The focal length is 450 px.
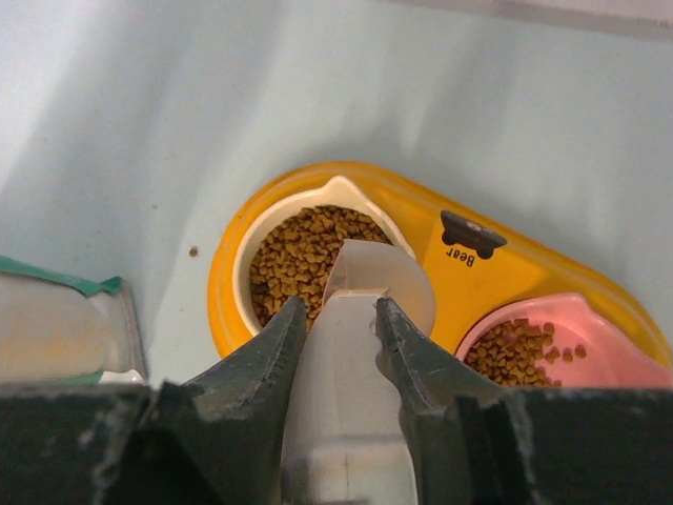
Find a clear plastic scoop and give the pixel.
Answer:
(378, 276)

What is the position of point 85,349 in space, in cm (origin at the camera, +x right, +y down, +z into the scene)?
(-17.9, 7.0, 32.4)

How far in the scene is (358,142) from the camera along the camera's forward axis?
39.8 cm

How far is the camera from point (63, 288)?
13.00 inches

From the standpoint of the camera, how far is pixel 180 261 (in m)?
0.394

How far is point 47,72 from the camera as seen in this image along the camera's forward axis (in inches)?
18.28

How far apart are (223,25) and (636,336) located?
44.6 cm

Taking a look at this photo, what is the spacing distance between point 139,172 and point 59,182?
0.081m

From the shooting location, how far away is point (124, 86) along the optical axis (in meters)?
0.447

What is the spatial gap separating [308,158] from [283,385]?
330mm

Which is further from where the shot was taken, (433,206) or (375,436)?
(433,206)

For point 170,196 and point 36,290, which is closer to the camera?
point 36,290

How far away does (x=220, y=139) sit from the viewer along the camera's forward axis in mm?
418

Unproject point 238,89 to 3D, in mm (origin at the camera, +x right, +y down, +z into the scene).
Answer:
(-93, -153, 428)

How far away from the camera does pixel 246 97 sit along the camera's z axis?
42.5 centimetres

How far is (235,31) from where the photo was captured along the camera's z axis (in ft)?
1.460

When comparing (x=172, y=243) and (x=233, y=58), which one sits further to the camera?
(x=233, y=58)

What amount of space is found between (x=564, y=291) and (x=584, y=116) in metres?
0.169

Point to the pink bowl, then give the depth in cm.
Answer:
(571,354), 31.5 cm
